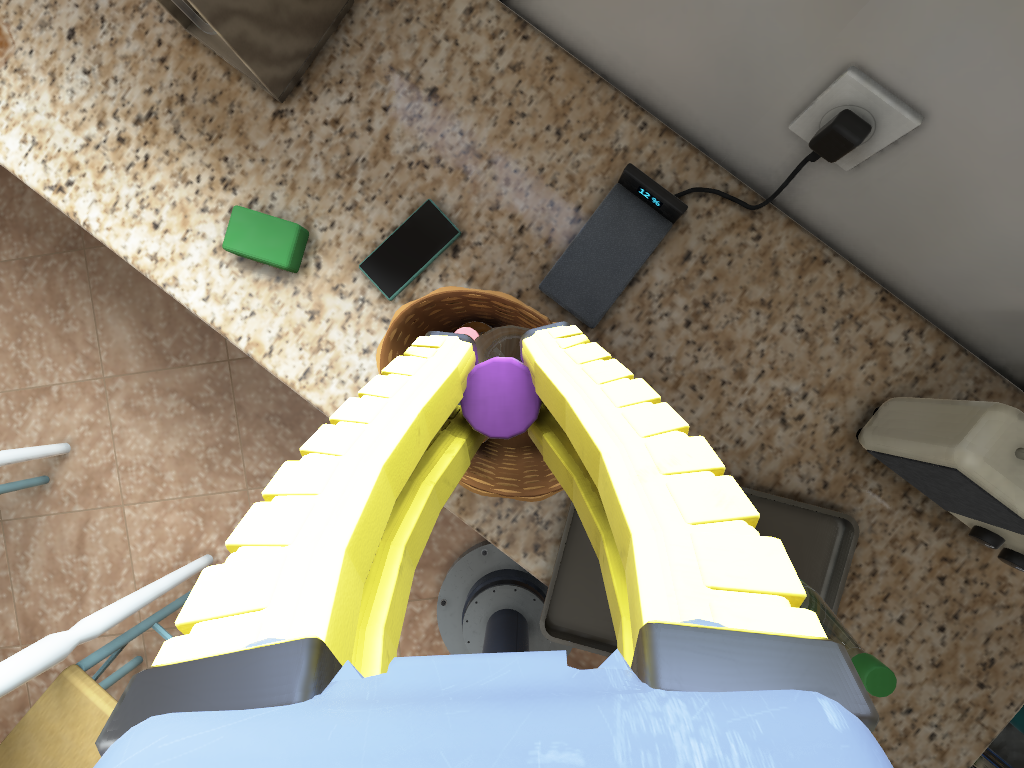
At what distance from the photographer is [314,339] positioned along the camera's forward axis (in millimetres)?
575

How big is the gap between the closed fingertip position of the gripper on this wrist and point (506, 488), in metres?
0.28

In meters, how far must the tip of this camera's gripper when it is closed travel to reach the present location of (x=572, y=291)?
0.43

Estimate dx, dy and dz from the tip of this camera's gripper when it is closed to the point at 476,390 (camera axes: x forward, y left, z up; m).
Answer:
(-0.017, 0.008, -0.001)

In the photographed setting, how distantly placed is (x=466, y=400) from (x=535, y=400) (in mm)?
23

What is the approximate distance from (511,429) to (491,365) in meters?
0.02

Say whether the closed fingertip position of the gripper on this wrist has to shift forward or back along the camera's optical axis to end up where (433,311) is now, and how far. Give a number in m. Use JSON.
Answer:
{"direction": "forward", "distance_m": 0.285}

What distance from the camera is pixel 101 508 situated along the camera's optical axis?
1542 millimetres

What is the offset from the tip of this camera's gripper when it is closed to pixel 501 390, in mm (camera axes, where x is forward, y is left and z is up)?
(-17, 0, -1)

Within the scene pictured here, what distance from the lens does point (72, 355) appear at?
153.2cm

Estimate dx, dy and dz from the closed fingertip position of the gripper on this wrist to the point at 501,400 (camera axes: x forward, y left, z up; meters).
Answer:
(-0.016, 0.000, -0.005)

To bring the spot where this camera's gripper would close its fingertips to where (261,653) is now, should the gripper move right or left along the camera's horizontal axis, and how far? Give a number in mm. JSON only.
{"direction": "left", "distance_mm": 31}

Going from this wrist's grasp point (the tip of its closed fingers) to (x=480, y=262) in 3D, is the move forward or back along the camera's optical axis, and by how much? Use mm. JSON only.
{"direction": "forward", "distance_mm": 417}

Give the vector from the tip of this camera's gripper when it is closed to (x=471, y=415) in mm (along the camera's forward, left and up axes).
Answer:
(-16, 10, -10)

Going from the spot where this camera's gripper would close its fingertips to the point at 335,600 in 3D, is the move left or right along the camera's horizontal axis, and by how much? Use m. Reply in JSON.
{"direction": "left", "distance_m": 0.025}

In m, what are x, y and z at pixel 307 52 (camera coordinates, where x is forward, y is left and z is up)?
(0.551, 0.290, 0.469)

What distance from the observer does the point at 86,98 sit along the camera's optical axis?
579 millimetres

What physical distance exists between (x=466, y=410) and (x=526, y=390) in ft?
0.07

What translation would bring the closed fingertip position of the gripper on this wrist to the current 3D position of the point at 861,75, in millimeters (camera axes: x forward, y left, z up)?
(211, -325, 284)

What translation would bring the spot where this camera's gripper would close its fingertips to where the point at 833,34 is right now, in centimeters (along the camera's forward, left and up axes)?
(20.2, -29.2, 31.4)
